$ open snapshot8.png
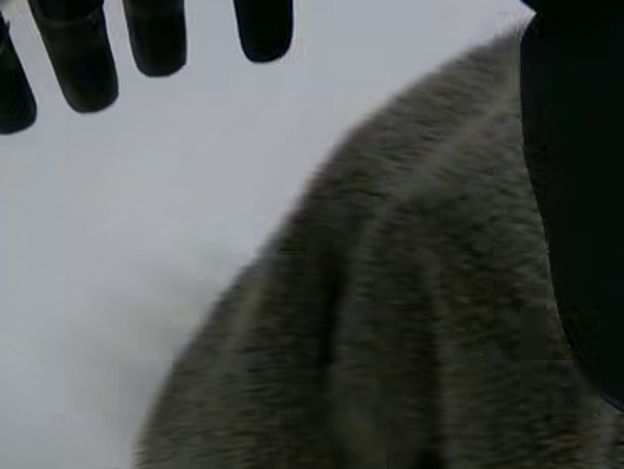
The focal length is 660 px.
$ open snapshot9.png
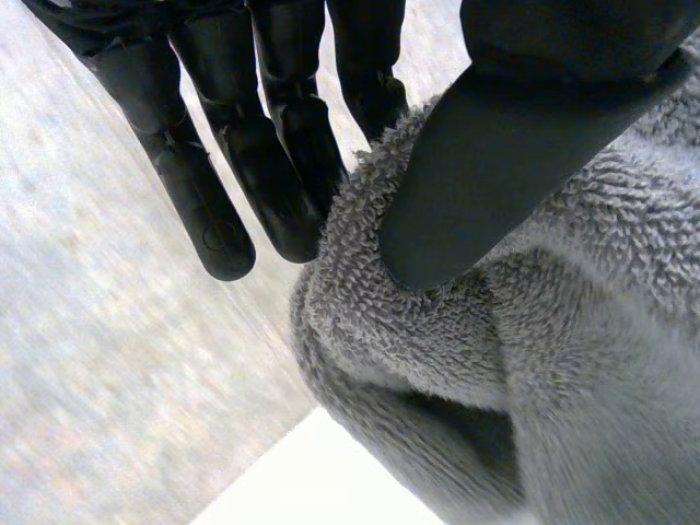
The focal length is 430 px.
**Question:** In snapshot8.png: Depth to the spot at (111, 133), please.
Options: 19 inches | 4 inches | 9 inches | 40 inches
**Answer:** 19 inches

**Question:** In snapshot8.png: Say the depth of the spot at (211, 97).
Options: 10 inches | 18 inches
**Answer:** 18 inches

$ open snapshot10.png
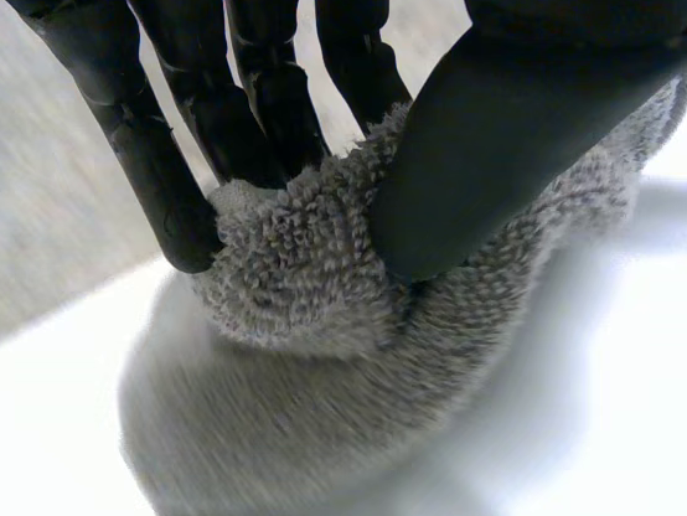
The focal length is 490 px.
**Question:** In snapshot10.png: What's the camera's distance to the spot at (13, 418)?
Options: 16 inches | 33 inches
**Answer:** 16 inches

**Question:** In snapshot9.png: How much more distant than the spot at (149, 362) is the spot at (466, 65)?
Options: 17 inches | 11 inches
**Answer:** 11 inches

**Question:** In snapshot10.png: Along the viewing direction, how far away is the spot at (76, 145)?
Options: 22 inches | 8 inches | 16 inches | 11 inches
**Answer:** 22 inches

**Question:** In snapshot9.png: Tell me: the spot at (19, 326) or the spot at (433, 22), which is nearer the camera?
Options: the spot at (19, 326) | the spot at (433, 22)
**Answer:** the spot at (19, 326)

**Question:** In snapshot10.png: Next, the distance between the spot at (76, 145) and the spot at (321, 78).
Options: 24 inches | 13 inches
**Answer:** 13 inches

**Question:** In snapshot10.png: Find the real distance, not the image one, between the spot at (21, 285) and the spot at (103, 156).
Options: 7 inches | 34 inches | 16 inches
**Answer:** 7 inches

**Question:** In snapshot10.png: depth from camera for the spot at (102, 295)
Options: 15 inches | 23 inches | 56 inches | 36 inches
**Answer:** 23 inches

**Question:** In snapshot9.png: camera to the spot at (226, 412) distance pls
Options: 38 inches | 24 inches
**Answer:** 24 inches

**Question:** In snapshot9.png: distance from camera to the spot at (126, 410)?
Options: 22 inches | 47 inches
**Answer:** 22 inches

